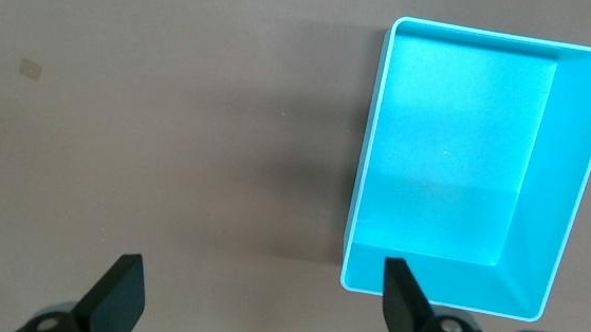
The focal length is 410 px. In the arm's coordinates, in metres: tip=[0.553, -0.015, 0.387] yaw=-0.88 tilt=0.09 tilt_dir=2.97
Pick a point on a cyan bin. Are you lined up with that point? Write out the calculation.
Cyan bin: at (576, 181)
Going straight down, the gripper lands at: (303, 113)
Gap right in the image ≈ 0.306 m
Gap up in the image ≈ -0.062 m
Image right, in the arm's axes = (cos(yaw), sin(yaw)) = (cos(-0.88), sin(-0.88)) = (0.637, -0.771)
Image up, in the arm's axes = (-sin(yaw), cos(yaw)) = (0.771, 0.637)
Move = gap right · image right + gap up · image up = 0.306 · (0.637, -0.771) + (-0.062) · (0.771, 0.637) = (0.147, -0.275) m
Target = tip + move = (0.553, -0.015) + (0.147, -0.275) = (0.700, -0.290) m
Length of the move = √(0.147² + (-0.275)²) = 0.312 m
Lined up (within 0.02 m)? 0.312 ≥ 0.02, so no
